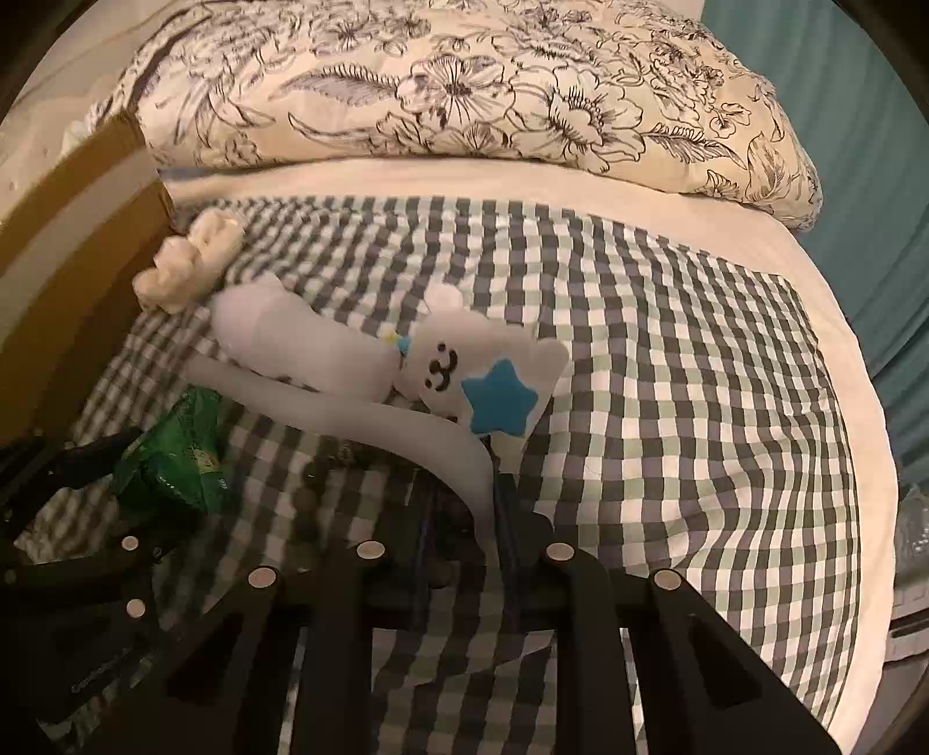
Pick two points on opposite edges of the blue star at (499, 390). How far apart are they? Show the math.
Real span: about 2.6 cm
Opposite edges: (494, 364), (509, 434)
Span in the image = sqrt((509 - 494)^2 + (434 - 364)^2) = 72 px
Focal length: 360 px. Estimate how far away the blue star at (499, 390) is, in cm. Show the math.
Depth = focal length * real span / span in the image = 360 * 2.6 / 72 = 13.0 cm
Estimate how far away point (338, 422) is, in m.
0.123
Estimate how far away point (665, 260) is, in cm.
20.2
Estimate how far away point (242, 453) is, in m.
0.145
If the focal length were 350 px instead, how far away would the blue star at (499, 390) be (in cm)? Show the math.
Depth = focal length * real span / span in the image = 350 * 2.6 / 72 = 12.6 cm
